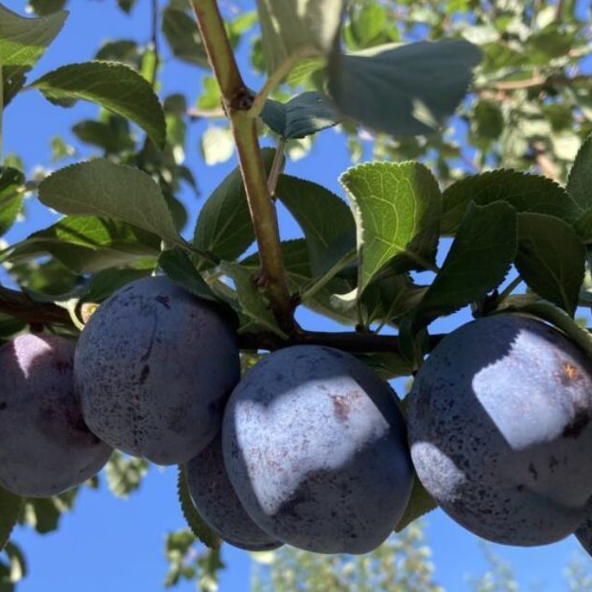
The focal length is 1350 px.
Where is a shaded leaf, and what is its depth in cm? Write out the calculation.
Position in the image: (403, 84)
Edges: (330, 95), (480, 60)
Apparent size = √((480 - 330)² + (95 - 60)²) = 154 px
Actual size ≈ 2.8 cm
Distance from the camera = focal length × actual size / apparent size = 1350 × 2.8 / 154 = 24.5 cm
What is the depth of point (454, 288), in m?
0.307
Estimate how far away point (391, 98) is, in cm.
24.2
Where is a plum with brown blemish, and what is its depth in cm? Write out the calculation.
Position in the image: (509, 430)
Edges: (482, 319), (541, 544)
Apparent size = √((541 - 482)² + (544 - 319)²) = 233 px
Actual size ≈ 4.8 cm
Distance from the camera = focal length × actual size / apparent size = 1350 × 4.8 / 233 = 27.8 cm
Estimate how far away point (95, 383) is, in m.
0.307
